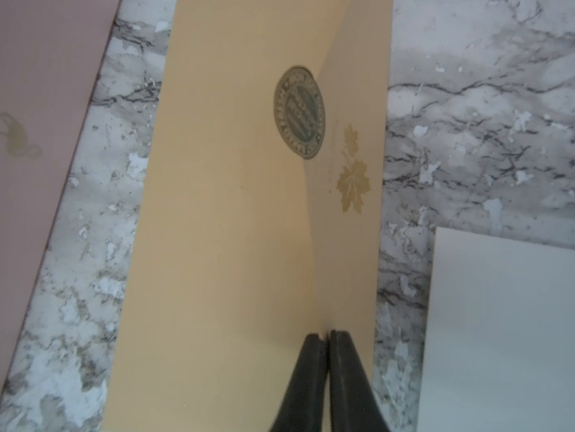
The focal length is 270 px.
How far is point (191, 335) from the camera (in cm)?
11.2
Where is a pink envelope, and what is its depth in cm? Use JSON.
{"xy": [15, 63], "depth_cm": 11.0}
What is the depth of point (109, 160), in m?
0.130
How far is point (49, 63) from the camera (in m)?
0.120
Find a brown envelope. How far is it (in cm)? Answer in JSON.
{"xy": [254, 267], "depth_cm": 11.5}
